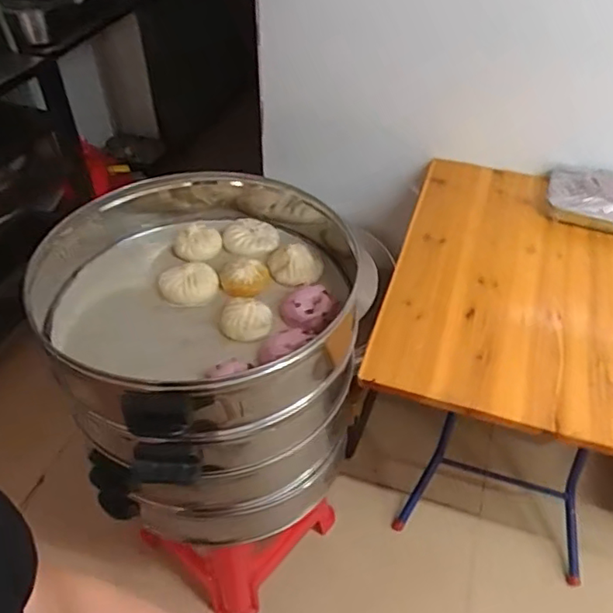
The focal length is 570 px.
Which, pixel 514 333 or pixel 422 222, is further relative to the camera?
pixel 422 222

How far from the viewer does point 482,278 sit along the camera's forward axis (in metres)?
1.187

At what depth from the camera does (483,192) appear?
1428 millimetres

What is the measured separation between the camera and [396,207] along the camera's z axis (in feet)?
6.759

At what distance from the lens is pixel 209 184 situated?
111.7 centimetres

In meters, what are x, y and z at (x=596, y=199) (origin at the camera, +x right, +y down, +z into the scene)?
(0.665, -0.247, 1.295)

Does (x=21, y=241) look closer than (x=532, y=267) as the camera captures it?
No

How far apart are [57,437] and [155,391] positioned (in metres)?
1.270

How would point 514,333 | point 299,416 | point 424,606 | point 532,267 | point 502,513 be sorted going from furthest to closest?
point 502,513 > point 424,606 > point 532,267 > point 514,333 > point 299,416

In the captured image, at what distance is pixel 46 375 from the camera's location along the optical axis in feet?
5.846

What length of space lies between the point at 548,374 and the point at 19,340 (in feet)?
4.933

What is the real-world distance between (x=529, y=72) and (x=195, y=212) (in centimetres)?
119.5

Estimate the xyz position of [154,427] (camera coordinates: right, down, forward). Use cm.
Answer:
(-19.7, 15.8, 74.9)

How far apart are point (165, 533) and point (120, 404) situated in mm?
394

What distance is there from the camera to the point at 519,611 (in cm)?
143.7

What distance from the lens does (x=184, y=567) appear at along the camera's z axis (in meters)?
1.325

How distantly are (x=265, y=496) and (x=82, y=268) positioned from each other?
1.687 ft

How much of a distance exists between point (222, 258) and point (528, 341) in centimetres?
59.5

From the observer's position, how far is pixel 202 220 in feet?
3.877

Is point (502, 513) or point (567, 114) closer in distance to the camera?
point (502, 513)

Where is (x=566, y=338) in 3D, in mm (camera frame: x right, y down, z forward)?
(489, 60, 1059)

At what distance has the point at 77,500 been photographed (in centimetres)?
182.5

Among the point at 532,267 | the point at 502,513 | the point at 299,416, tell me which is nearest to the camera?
the point at 299,416
